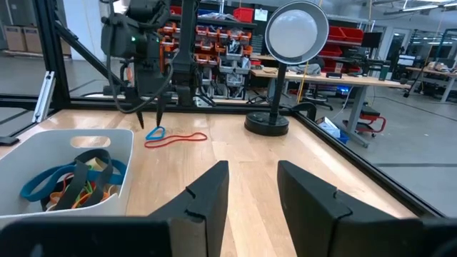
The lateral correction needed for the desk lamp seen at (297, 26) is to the right.
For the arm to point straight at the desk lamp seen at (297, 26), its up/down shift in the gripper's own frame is 9 cm up.
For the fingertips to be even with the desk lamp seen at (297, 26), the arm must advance 40 cm.
